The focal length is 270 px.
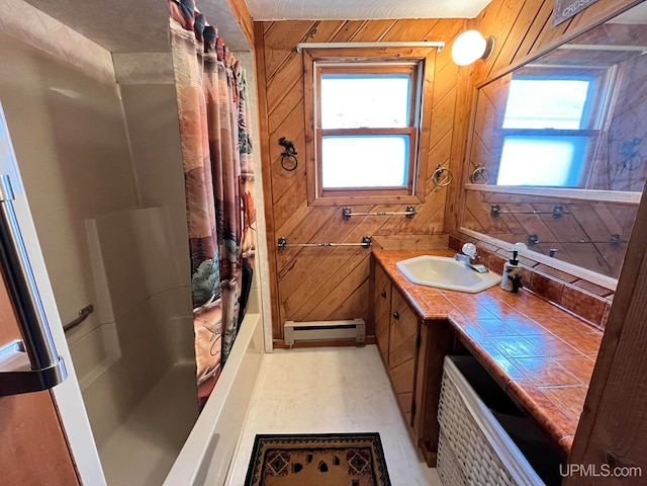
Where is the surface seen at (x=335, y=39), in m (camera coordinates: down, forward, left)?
(-1.33, 1.77, -0.08)

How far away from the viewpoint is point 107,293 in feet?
4.90

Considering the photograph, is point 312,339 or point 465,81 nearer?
point 465,81

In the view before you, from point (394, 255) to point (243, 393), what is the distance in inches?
51.4

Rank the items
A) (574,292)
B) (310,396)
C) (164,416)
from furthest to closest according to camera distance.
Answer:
(310,396)
(164,416)
(574,292)

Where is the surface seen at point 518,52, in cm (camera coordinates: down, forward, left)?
(-99, 141, -102)

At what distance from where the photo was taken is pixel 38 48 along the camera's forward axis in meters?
1.23

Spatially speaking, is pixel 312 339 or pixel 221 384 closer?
pixel 221 384

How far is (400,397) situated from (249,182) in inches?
60.8

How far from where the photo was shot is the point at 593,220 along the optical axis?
105cm

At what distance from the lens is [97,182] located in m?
1.51

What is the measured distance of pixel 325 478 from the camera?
1.29m

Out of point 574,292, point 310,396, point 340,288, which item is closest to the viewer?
point 574,292

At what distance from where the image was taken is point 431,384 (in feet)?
4.05

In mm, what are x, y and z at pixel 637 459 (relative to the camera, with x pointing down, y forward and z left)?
(311, 388, -453)

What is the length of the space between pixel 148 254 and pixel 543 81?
2.41m

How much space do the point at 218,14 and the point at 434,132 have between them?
146cm

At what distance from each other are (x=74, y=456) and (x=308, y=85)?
78.9 inches

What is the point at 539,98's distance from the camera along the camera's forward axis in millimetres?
1277

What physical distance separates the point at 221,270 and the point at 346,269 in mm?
1027

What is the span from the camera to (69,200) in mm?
1320

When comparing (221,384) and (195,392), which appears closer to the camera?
(221,384)

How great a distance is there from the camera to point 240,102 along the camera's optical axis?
60.2 inches
